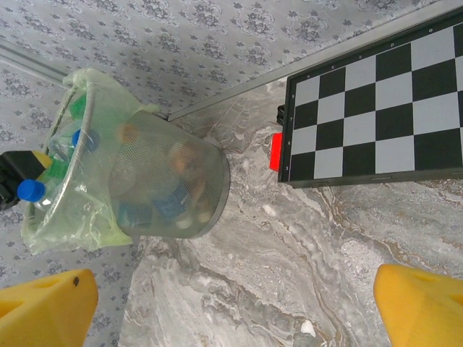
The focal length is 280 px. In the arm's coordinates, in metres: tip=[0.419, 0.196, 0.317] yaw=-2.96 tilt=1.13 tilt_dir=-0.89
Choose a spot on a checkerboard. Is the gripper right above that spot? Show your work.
Checkerboard: at (375, 115)
Going straight down, the gripper lands at: (446, 301)
Error right in the image ≈ -0.001 m
Error up in the image ≈ 0.206 m
Image right, in the arm's axes = (cos(yaw), sin(yaw)) = (cos(-2.96), sin(-2.96)) = (-0.984, -0.181)
Image up, in the arm's axes = (-sin(yaw), cos(yaw)) = (0.181, -0.984)
Move = error right · image right + error up · image up = -0.001 · (-0.984, -0.181) + 0.206 · (0.181, -0.984) = (0.038, -0.203) m
Goal = tip + move = (0.419, 0.196) + (0.038, -0.203) = (0.457, -0.007) m
Distance to move = √(0.038² + (-0.203)²) = 0.207 m
Lined up (within 0.02 m)? 0.207 ≥ 0.02, so no
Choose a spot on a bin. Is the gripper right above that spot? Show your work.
Bin: at (153, 180)
Going straight down, the gripper lands at: (446, 301)
Error right in the image ≈ -0.289 m
Error up in the image ≈ 0.179 m
Image right, in the arm's axes = (cos(yaw), sin(yaw)) = (cos(-2.96), sin(-2.96)) = (-0.984, -0.181)
Image up, in the arm's axes = (-sin(yaw), cos(yaw)) = (0.181, -0.984)
Move = error right · image right + error up · image up = -0.289 · (-0.984, -0.181) + 0.179 · (0.181, -0.984) = (0.317, -0.124) m
Goal = tip + move = (0.419, 0.196) + (0.317, -0.124) = (0.736, 0.072) m
Distance to move = √(0.317² + (-0.124)²) = 0.340 m
Lined up (within 0.02 m)? 0.340 ≥ 0.02, so no
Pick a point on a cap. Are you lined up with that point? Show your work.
Cap: at (31, 189)
Going straight down, the gripper lands at: (446, 301)
Error right in the image ≈ -0.386 m
Error up in the image ≈ 0.154 m
Image right, in the arm's axes = (cos(yaw), sin(yaw)) = (cos(-2.96), sin(-2.96)) = (-0.984, -0.181)
Image up, in the arm's axes = (-sin(yaw), cos(yaw)) = (0.181, -0.984)
Move = error right · image right + error up · image up = -0.386 · (-0.984, -0.181) + 0.154 · (0.181, -0.984) = (0.408, -0.082) m
Goal = tip + move = (0.419, 0.196) + (0.408, -0.082) = (0.827, 0.114) m
Distance to move = √(0.408² + (-0.082)²) = 0.416 m
Lined up (within 0.02 m)? 0.416 ≥ 0.02, so no
